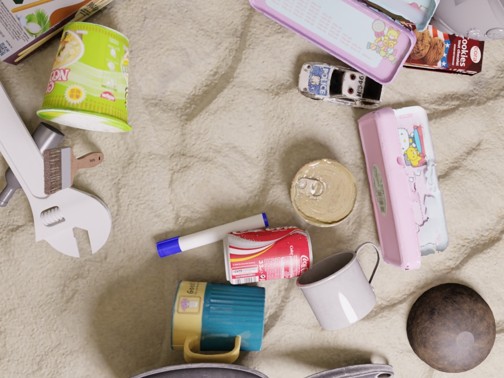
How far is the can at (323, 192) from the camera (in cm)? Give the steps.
Edge pixels: (323, 158), (323, 227)
Real size ~ 8.8 cm
Apparent size = 227 - 158 = 69 px
Focal length ~ 480 px
Distance = focal length * real size / apparent size = 480 * 8.8 / 69 = 61.2 cm
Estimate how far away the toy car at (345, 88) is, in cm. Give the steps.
Edge pixels: (298, 77), (382, 93)
Real size ~ 10.9 cm
Apparent size = sqrt((382 - 298)**2 + (93 - 77)**2) = 86 px
Distance = focal length * real size / apparent size = 480 * 10.9 / 86 = 60.8 cm
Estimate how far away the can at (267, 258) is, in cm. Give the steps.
Edge pixels: (224, 259), (311, 248)
Real size ~ 11.0 cm
Apparent size = sqrt((311 - 224)**2 + (259 - 248)**2) = 88 px
Distance = focal length * real size / apparent size = 480 * 11.0 / 88 = 60.0 cm
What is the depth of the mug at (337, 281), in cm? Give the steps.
Edge pixels: (299, 288), (379, 248)
Real size ~ 11.3 cm
Apparent size = sqrt((379 - 299)**2 + (288 - 248)**2) = 89 px
Distance = focal length * real size / apparent size = 480 * 11.3 / 89 = 60.9 cm
